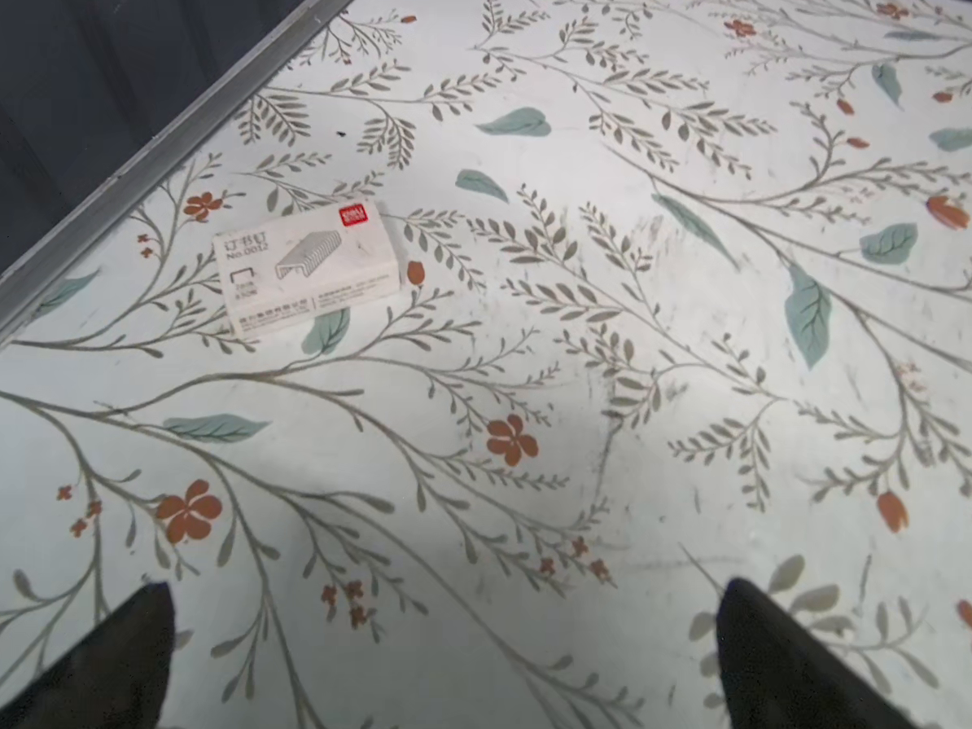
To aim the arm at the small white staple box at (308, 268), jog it 4.0 cm left and 1.9 cm up.
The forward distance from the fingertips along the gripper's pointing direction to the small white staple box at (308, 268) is 9.8 cm.
